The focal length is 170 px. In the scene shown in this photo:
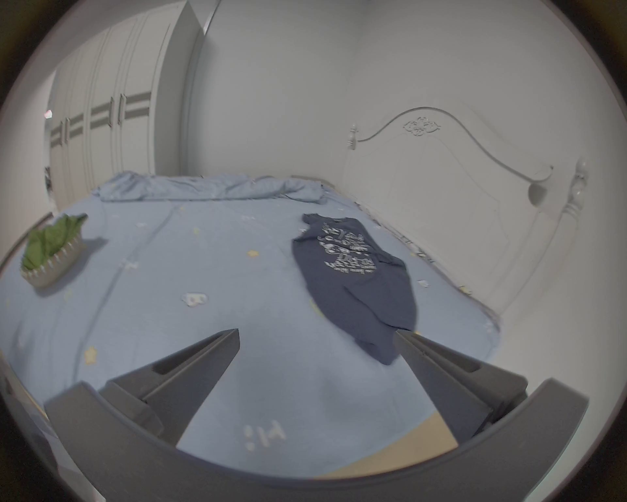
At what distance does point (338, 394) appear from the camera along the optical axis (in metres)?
0.19

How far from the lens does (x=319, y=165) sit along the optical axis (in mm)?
1793

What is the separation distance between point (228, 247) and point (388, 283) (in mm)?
437

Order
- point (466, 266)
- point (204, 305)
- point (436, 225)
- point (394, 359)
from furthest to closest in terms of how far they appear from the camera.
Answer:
point (436, 225) → point (466, 266) → point (204, 305) → point (394, 359)

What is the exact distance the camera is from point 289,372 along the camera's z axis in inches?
8.03

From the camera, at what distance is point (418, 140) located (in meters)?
0.63

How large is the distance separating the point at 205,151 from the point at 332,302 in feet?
6.19

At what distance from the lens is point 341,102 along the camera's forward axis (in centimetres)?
145.1

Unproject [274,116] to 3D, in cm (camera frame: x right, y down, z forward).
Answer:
(-38.0, -133.3, 138.4)

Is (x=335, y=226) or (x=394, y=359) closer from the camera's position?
(x=394, y=359)

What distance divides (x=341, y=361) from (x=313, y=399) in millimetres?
72

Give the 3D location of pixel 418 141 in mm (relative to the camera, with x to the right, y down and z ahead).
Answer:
(503, -524, 635)

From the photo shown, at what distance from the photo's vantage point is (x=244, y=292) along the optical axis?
1.031 feet

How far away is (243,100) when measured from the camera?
121.1 centimetres

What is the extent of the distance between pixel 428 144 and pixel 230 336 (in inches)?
36.29

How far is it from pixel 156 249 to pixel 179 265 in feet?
0.37

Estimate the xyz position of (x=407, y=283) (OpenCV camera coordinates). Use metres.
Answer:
(0.267, 0.090, 0.434)

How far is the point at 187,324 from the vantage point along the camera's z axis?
222 mm

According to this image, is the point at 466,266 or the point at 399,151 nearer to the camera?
the point at 466,266

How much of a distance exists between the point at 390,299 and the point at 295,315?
21.9 centimetres

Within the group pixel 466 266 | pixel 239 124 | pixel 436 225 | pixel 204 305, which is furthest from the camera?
pixel 239 124

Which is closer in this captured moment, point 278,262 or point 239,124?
point 278,262

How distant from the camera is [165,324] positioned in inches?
8.17
